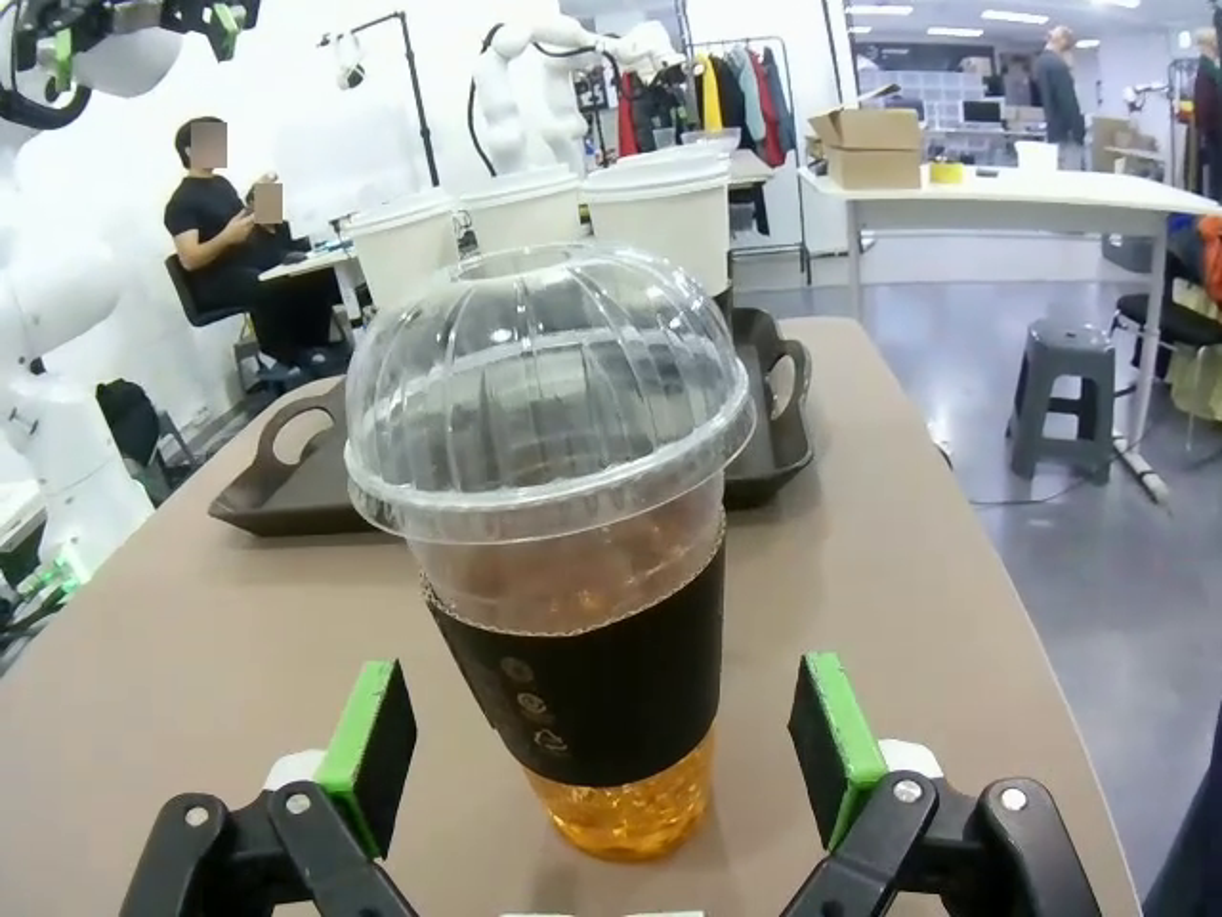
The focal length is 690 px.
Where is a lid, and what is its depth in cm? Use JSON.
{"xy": [554, 392], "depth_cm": 11.7}
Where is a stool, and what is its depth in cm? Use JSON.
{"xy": [1062, 348], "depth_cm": 162.3}
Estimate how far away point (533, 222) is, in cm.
45.6
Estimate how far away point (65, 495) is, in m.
0.572
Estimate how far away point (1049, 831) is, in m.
0.073
